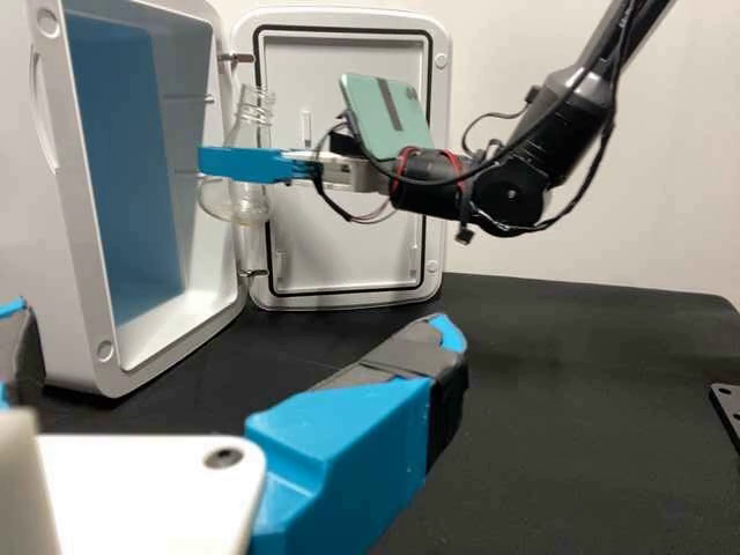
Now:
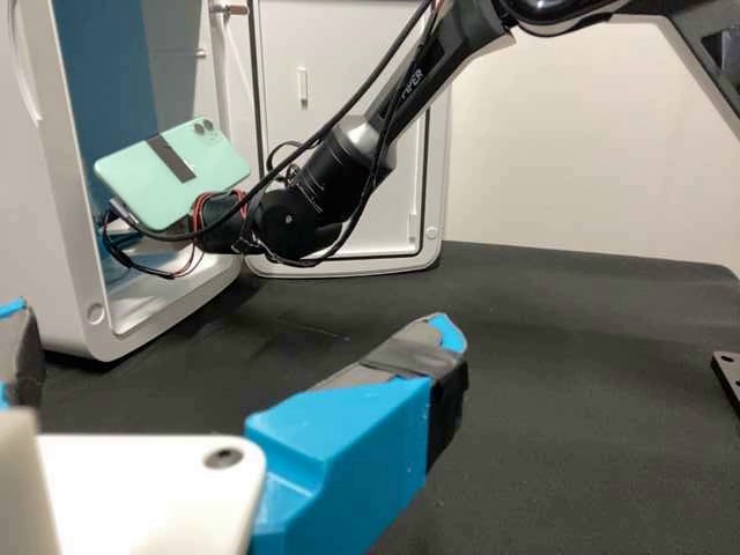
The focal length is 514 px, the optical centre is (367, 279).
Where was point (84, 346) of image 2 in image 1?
[94, 382]
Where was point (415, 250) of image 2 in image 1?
[416, 283]
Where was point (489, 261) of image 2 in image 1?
[489, 293]
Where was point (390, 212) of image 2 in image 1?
[391, 246]
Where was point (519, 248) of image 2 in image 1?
[519, 279]
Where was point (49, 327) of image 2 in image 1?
[59, 364]
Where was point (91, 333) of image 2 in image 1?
[101, 370]
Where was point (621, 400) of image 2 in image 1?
[620, 433]
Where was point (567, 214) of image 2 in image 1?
[564, 246]
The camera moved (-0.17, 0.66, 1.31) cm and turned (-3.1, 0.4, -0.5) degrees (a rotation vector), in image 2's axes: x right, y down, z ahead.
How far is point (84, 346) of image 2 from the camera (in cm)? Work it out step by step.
Same point in image 1: (94, 382)
Lens distortion: small
Without the rotation = (94, 382) rotated by (3.1, -0.4, 0.5) degrees = (91, 351)
Parallax in x = 91 − 84 = 7 px, too small to triangulate
Depth by eye ≈ 42.9 cm
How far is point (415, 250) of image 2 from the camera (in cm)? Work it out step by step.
Same point in image 1: (416, 283)
Lens distortion: small
Without the rotation = (416, 283) rotated by (3.1, -0.4, 0.5) degrees = (413, 256)
Parallax in y = 256 − 250 = 6 px, too small to triangulate
Depth by eye ≈ 68.2 cm
